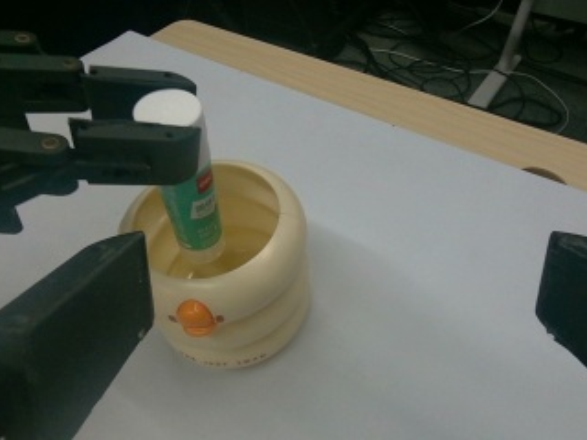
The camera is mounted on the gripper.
(1) What is the true 3D distance from the spot at pixel [215, 279] to the spot at pixel [314, 362]? Use a full sentence.
Solution: The 3D distance between the spot at pixel [215, 279] and the spot at pixel [314, 362] comes to 109 mm.
(2) Looking at this photo, what's the depth of the spot at pixel [215, 279]? Use a full sentence.
Solution: Judging by eye, the spot at pixel [215, 279] is 186 mm from the camera.
(3) Out of the spot at pixel [127, 85] and the spot at pixel [254, 305], which is closer in? Use a full sentence.
Solution: Of the two, the spot at pixel [127, 85] and the spot at pixel [254, 305], the one nearest the camera is the spot at pixel [127, 85].
(4) Which one is less deep in the scene, the spot at pixel [465, 285] or the spot at pixel [142, 178]? Use a full sentence.
Solution: Comparing the spot at pixel [465, 285] and the spot at pixel [142, 178], the smaller distance from the camera belongs to the spot at pixel [142, 178].
(5) please estimate depth for the spot at pixel [314, 362]
Use a full sentence.
Solution: The spot at pixel [314, 362] appears at a camera distance of 258 mm.
